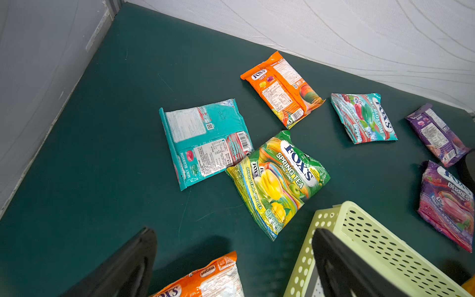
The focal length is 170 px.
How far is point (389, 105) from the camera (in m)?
0.483
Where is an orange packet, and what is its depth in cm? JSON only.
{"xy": [287, 94], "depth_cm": 38.0}
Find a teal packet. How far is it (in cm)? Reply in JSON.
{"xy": [208, 139], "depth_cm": 29.4}
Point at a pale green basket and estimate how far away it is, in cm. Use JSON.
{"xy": [380, 248], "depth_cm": 27.5}
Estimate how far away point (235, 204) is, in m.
0.289
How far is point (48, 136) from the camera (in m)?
0.260
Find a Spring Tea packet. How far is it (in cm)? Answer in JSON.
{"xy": [279, 176], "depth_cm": 30.5}
